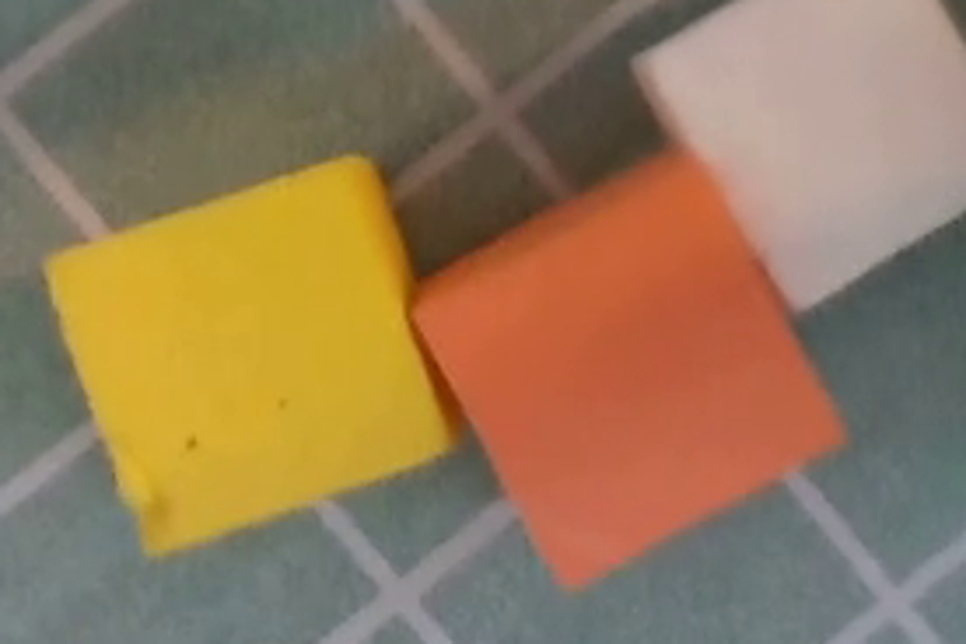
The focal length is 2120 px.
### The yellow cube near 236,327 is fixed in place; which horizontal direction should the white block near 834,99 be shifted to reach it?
left

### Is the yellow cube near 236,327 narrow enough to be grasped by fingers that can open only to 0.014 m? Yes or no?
No

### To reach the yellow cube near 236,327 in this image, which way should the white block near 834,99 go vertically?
down

